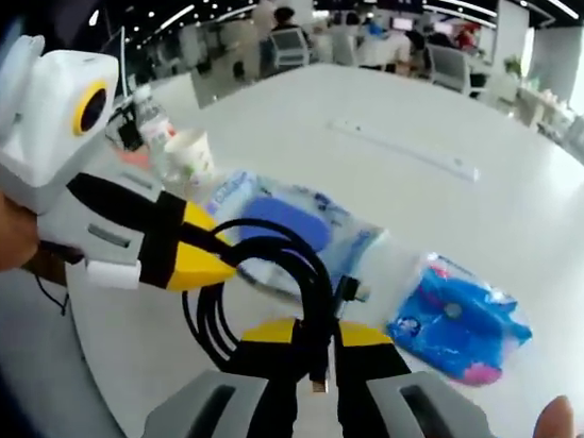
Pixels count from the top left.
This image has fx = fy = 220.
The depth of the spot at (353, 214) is 260 millimetres.
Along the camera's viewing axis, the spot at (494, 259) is 185 millimetres out.
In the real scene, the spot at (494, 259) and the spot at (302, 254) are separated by 236 millimetres, point to point.
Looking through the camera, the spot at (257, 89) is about 679 millimetres away.
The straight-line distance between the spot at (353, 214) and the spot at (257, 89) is 636 millimetres.
